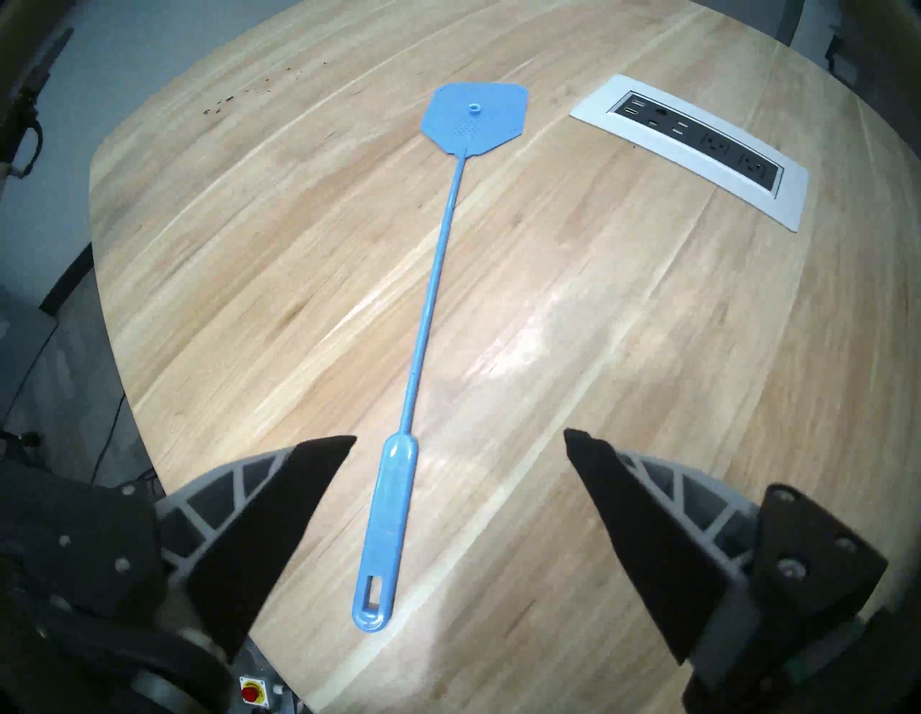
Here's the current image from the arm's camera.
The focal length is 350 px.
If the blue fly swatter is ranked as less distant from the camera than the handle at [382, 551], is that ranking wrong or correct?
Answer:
wrong
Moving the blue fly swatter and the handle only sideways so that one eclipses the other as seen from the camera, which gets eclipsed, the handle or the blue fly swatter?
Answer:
the blue fly swatter
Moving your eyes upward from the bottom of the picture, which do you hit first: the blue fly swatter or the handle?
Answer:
the handle
